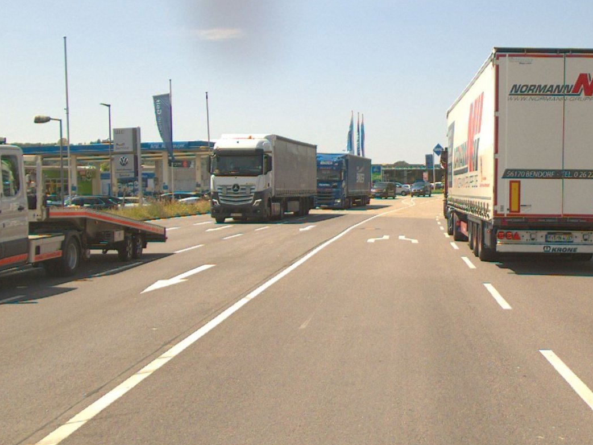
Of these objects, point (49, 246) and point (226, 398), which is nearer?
point (226, 398)

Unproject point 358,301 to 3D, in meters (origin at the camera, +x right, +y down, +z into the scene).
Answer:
(0.84, 1.04, 12.55)

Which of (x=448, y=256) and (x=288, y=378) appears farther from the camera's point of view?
(x=448, y=256)

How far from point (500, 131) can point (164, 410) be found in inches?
429

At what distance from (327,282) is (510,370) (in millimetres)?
7199

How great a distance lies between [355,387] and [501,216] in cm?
944

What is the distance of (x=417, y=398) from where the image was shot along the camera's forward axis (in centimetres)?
683

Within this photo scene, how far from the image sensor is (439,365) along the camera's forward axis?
8123 mm

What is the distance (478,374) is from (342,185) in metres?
60.2

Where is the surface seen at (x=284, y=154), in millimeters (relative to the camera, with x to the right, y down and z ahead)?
(-582, -3269, 46525)

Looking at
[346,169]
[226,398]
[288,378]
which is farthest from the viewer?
[346,169]

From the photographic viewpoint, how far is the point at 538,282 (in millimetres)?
15107

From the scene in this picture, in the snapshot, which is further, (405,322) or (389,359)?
(405,322)

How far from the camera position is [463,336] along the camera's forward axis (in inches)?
378

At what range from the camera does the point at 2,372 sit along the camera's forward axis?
819cm

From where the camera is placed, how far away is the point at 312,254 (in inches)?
831

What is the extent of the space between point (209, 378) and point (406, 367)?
172cm

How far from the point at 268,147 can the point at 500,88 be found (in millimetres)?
27002

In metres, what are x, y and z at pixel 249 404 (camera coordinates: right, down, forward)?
(-0.33, 1.23, 6.66)

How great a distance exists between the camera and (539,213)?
15.9m

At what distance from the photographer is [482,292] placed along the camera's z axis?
44.9 feet

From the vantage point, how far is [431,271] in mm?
16989

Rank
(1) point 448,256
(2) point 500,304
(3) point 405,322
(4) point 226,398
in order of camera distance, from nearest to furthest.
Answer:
(4) point 226,398 → (3) point 405,322 → (2) point 500,304 → (1) point 448,256
